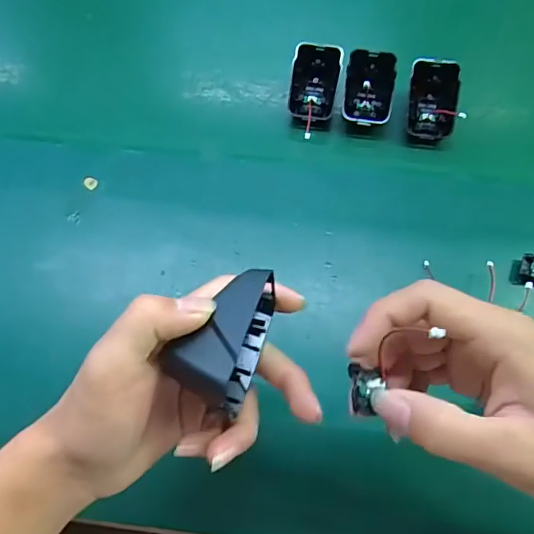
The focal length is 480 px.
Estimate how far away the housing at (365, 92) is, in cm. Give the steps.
Endpoints: (374, 51), (364, 126)
Physical size ≈ 7.0 cm
Size in the image = √((374 − 364)² + (126 − 51)²) = 76 px
Distance from the camera = focal length × physical size / size in the image = 480 × 7.0 / 76 = 44.2 cm
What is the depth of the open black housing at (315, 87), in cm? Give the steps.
Endpoints: (323, 45), (314, 122)
Physical size ≈ 7.3 cm
Size in the image = √((323 − 314)² + (122 − 45)²) = 78 px
Distance from the camera = focal length × physical size / size in the image = 480 × 7.3 / 78 = 44.9 cm
